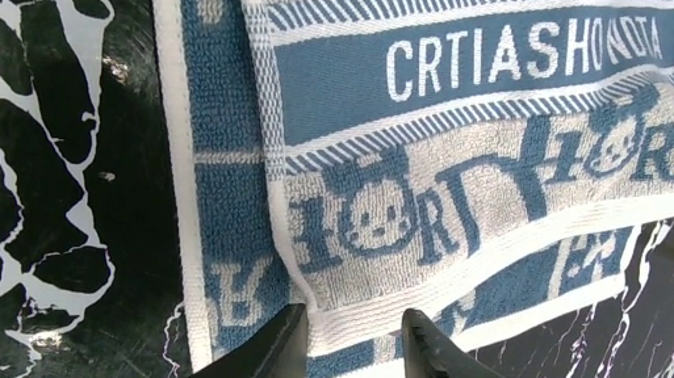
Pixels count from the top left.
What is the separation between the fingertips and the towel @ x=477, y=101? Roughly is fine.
9 centimeters
